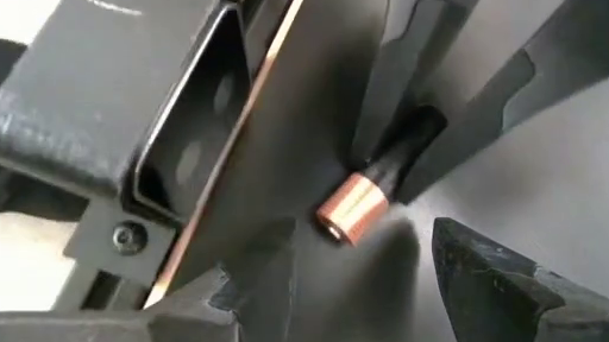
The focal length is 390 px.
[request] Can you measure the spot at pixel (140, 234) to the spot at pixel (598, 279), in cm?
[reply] ~15.4 centimeters.
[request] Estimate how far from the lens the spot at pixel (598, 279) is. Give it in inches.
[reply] ~5.2 inches.
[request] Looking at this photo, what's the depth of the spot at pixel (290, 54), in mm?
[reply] ~139 millimeters.
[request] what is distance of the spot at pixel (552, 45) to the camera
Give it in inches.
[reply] ~3.5 inches.
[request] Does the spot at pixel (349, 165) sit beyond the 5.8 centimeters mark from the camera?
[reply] Yes.
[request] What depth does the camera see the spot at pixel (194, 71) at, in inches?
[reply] ~2.7 inches.
